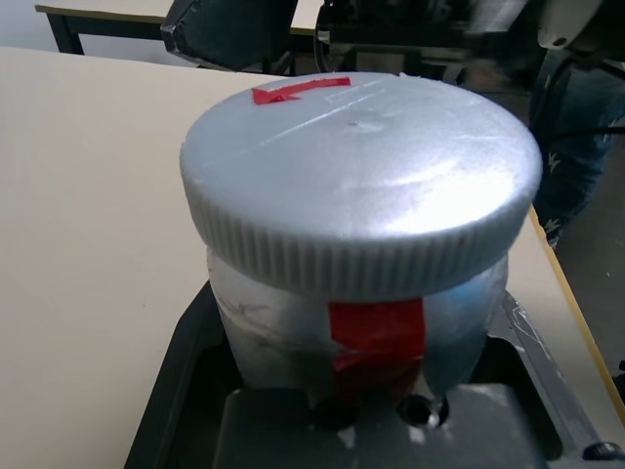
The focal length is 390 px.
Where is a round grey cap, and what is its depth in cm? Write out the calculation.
Pixel: (385, 188)
Edges: (185, 187), (536, 187)
Size in the image = 536 - 185 = 351 px
True size ≈ 5.4 cm
Depth = focal length · true size / size in the image = 390 · 5.4 / 351 = 6.0 cm
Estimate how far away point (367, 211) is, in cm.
5.4
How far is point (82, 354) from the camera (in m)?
0.21
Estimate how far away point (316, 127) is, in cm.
7.0
